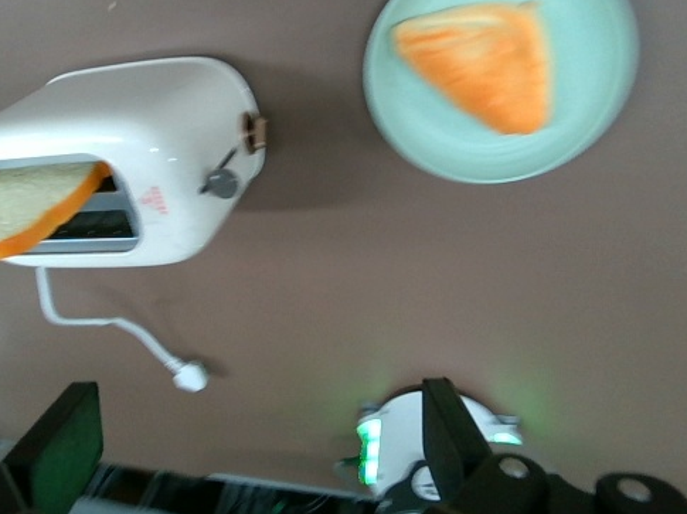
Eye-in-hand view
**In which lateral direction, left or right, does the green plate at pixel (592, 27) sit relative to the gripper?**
right

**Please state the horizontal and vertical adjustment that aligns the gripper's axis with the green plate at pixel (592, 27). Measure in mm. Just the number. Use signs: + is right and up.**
232, 142

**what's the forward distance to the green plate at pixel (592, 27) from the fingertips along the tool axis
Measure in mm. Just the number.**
283

